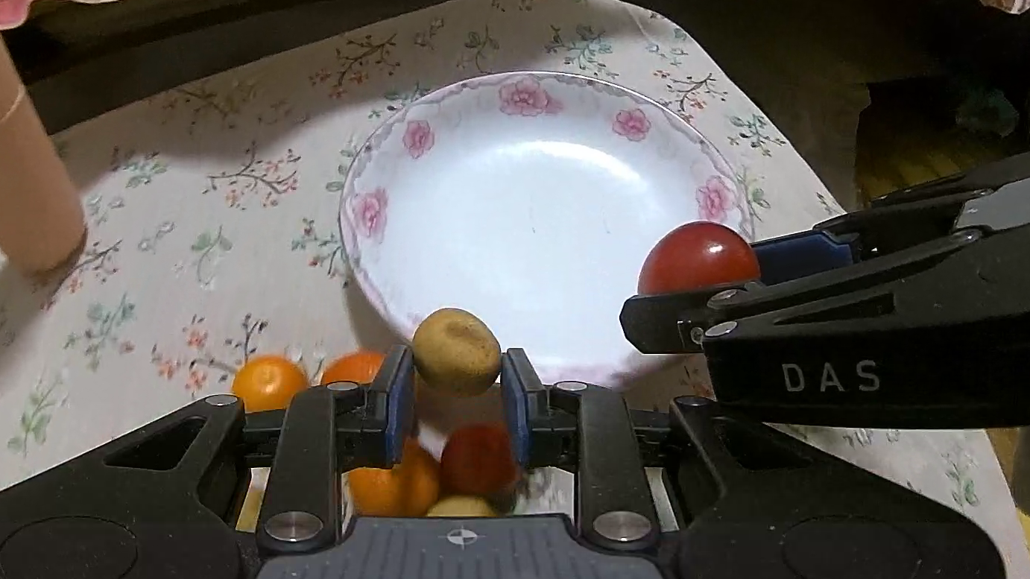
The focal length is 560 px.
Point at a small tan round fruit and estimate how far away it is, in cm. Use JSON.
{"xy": [457, 352], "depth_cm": 14.8}
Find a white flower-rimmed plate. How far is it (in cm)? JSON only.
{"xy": [389, 177], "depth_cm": 26.3}
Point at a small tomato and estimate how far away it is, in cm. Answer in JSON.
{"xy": [480, 458], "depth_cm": 17.7}
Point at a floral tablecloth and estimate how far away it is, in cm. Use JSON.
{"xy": [180, 207], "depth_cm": 28.1}
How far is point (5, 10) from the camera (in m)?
0.230
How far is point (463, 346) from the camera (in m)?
0.149
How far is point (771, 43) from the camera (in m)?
0.465
